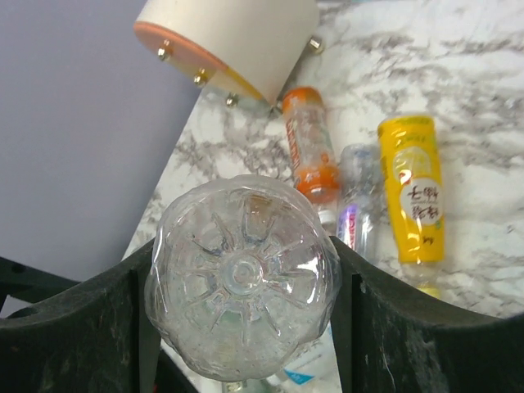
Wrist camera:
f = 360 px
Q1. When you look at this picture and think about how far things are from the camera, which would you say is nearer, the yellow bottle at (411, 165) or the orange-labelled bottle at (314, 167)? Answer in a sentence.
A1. In this photo, of the yellow bottle at (411, 165) and the orange-labelled bottle at (314, 167), the one closer to the camera is the yellow bottle.

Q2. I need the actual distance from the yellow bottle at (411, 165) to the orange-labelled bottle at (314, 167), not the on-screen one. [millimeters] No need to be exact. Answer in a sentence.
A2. The yellow bottle at (411, 165) and the orange-labelled bottle at (314, 167) sit about 128 millimeters from each other.

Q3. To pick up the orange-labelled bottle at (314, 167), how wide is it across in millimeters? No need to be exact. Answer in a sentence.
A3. Side to side, the width of the orange-labelled bottle at (314, 167) is about 57 millimeters.

